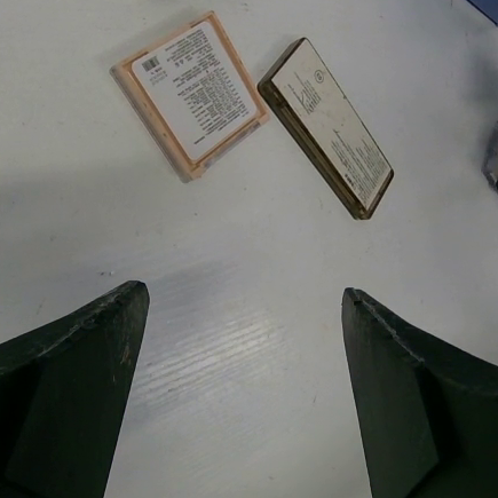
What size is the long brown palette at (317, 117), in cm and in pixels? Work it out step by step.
True span ≈ 12.9 cm
Endpoints: (279, 58), (376, 206)
Span in pixels = √((376 − 279)² + (206 − 58)²) = 177 px
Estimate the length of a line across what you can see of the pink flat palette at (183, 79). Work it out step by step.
True span ≈ 6.6 cm
Endpoints: (160, 39), (225, 150)
Span in pixels = √((225 − 160)² + (150 − 39)²) = 129 px
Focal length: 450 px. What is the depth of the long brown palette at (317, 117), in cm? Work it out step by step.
Depth = focal length × true span ÷ span in pixels = 450 × 12.9 ÷ 177 = 32.8 cm
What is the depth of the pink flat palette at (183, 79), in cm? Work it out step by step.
Depth = focal length × true span ÷ span in pixels = 450 × 6.6 ÷ 129 = 23.0 cm
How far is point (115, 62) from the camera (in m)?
0.23
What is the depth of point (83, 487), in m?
0.10
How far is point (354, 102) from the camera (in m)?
0.34
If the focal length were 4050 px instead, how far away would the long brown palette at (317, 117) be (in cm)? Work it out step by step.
Depth = focal length × true span ÷ span in pixels = 4050 × 12.9 ÷ 177 = 295.2 cm
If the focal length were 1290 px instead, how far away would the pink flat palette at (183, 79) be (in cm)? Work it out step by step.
Depth = focal length × true span ÷ span in pixels = 1290 × 6.6 ÷ 129 = 66.0 cm
